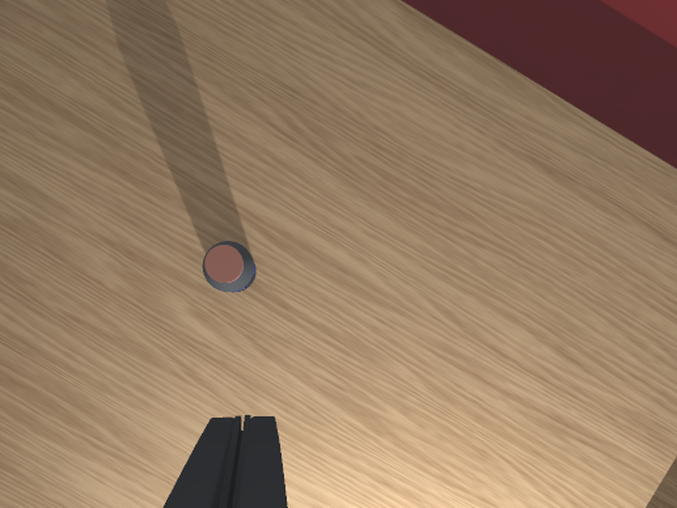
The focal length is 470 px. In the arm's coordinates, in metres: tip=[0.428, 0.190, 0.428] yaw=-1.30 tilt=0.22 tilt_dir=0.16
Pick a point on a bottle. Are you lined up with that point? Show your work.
Bottle: at (229, 267)
Where the gripper would land: (262, 325)
Gap right in the picture ~ -0.023 m
Gap up in the picture ~ 0.055 m
Picture right, in the arm's axes = (cos(yaw), sin(yaw)) = (cos(-1.30), sin(-1.30)) = (0.267, -0.964)
Picture up, in the arm's axes = (-sin(yaw), cos(yaw)) = (0.964, 0.267)
Move = gap right * picture right + gap up * picture up = -0.023 * (0.267, -0.964) + 0.055 * (0.964, 0.267) = (0.047, 0.037) m
Target = tip + move = (0.428, 0.190) + (0.047, 0.037) = (0.475, 0.227) m
Distance to move = sqrt(0.047**2 + 0.037**2) = 0.060 m
Lined up (within 0.02 m)? 0.060 >= 0.02, so no
